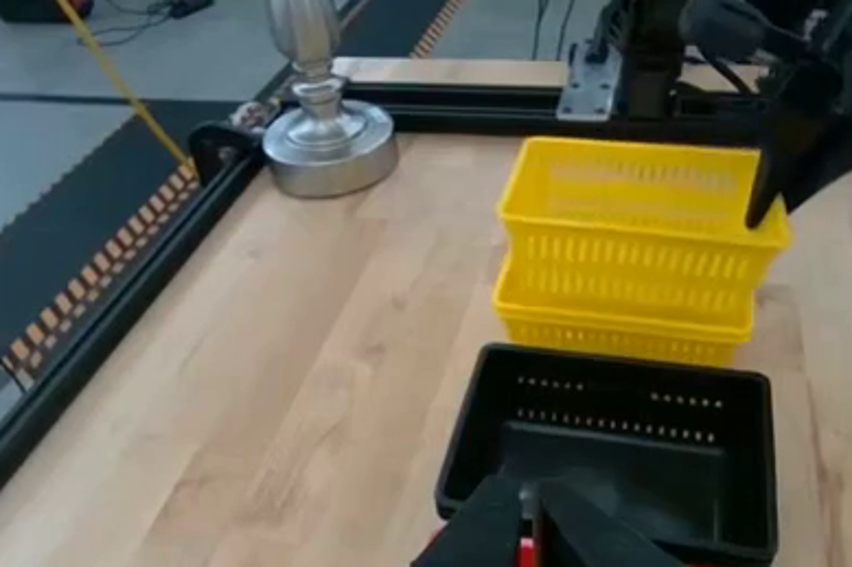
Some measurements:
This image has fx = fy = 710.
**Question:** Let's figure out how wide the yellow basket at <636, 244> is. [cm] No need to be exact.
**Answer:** 15

